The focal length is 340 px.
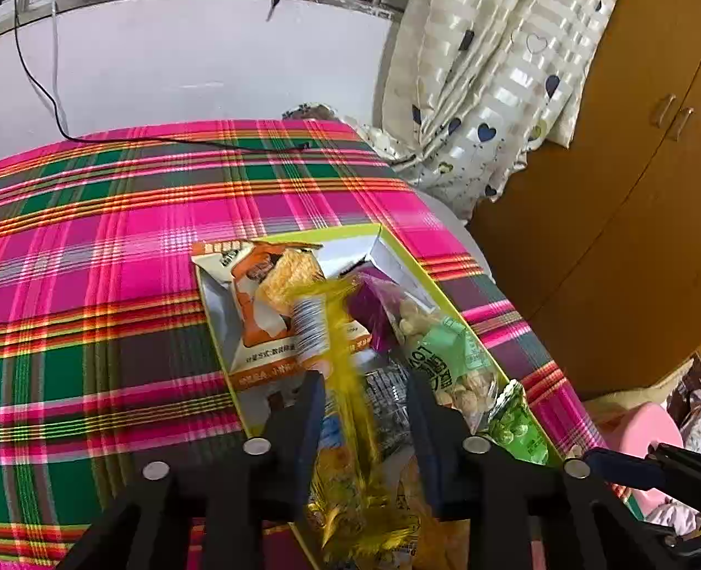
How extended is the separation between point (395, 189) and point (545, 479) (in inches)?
14.86

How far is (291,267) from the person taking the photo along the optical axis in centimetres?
18.0

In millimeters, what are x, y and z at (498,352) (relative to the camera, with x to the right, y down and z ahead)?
(123, 56, 258)

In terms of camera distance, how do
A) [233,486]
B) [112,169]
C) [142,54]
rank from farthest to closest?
[142,54] → [112,169] → [233,486]

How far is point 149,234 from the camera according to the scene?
248 millimetres

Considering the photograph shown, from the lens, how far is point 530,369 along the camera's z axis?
0.832 feet

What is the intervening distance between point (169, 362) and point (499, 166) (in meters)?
0.864

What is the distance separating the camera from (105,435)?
13.9 cm

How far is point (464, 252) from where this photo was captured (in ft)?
1.134

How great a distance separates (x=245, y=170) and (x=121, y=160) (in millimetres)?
159

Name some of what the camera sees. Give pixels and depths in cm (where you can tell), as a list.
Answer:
- long gold foil snack bar [348, 367]: 14.5 cm
- shallow yellow-green cardboard tray [392, 249]: 26.9 cm
- pink-and-green plaid worktop [62, 312]

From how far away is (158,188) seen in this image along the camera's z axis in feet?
0.953

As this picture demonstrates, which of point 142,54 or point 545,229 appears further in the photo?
point 545,229

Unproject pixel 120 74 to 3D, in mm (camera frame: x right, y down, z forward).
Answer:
(-408, -373, 408)

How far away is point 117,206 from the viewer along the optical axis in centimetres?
26.1

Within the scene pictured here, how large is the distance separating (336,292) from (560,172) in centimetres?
87.1

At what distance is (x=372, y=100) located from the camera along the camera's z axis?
2.229 feet

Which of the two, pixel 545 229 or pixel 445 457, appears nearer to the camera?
pixel 445 457
